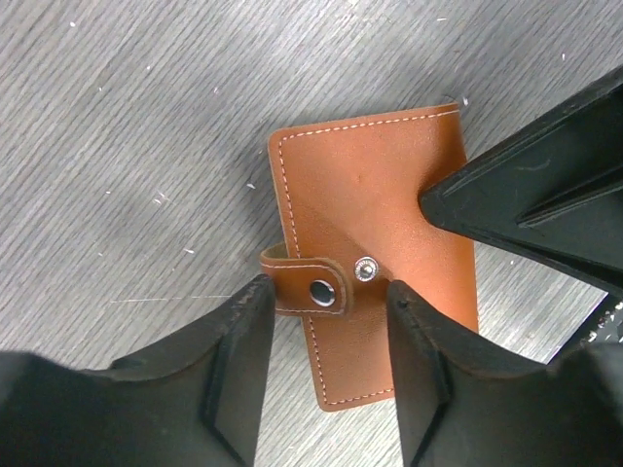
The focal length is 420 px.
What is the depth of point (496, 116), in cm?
17.9
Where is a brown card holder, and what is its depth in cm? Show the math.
Position in the image: (354, 165)
Edge pixels: (351, 119), (387, 397)
Apparent size = sqrt((387 - 351)^2 + (397 - 119)^2) = 280 px
Physical size: about 10.2 cm
Depth = focal length * physical size / apparent size = 420 * 10.2 / 280 = 15.3 cm
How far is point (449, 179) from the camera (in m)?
0.135
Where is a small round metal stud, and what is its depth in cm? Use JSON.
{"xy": [365, 265], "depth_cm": 14.8}
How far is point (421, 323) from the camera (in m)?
0.098
